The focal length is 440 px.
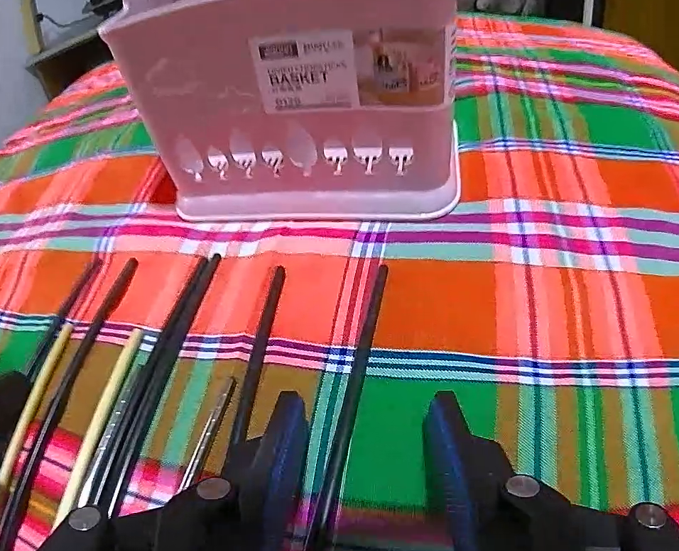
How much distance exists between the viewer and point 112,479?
0.424 feet

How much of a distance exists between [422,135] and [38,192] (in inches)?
11.16

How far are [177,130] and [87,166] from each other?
0.145m

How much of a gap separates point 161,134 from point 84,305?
0.090 meters

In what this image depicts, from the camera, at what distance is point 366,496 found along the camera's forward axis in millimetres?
116

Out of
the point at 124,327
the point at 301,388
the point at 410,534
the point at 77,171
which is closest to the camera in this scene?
the point at 410,534

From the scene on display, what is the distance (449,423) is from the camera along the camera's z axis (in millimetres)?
103

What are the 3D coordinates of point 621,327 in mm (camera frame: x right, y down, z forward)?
(102, 18, 135)

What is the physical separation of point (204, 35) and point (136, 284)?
0.376ft

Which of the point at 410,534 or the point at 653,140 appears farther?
the point at 653,140

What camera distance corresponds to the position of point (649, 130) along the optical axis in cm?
20.6

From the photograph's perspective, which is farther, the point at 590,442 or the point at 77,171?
the point at 77,171

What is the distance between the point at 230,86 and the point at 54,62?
4.956 feet

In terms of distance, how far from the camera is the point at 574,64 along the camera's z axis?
10.38 inches

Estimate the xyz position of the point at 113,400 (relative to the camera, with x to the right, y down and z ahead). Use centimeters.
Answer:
(-9.0, 4.8, 15.1)

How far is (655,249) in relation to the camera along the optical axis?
0.505 ft

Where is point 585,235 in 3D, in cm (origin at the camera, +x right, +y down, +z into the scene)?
(10.6, -1.9, 16.7)

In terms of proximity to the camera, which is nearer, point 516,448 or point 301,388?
point 516,448

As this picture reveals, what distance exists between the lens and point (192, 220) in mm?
217

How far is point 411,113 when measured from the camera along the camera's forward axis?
15.8 centimetres

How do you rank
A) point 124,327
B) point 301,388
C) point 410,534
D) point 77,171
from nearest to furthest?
1. point 410,534
2. point 301,388
3. point 124,327
4. point 77,171

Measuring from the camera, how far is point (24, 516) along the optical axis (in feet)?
0.394

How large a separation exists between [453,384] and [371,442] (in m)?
0.033
